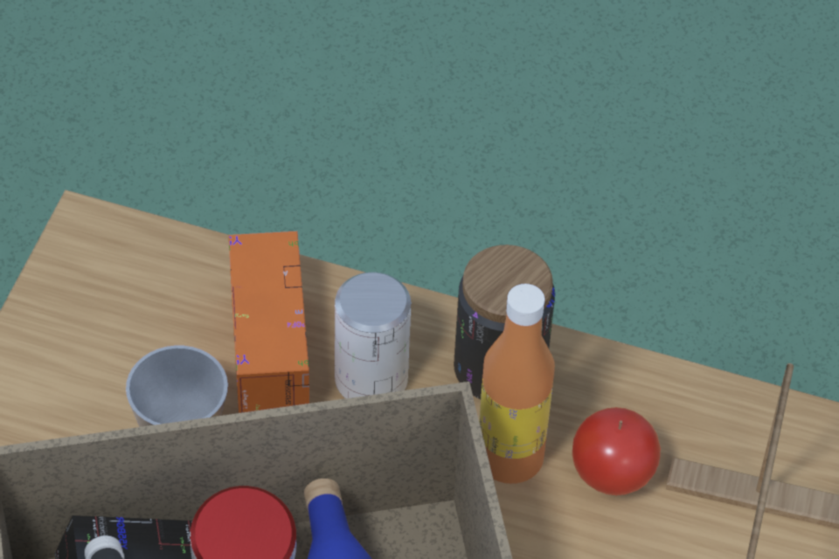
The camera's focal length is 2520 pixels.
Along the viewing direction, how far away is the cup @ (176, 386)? 224 cm
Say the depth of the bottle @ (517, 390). 211 cm
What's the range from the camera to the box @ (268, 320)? 222 cm
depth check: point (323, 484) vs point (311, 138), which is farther Point (311, 138)
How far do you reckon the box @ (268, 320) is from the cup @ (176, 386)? 10 cm
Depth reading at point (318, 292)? 235 cm
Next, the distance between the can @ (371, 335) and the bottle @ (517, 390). 15 cm
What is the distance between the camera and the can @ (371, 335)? 218 cm
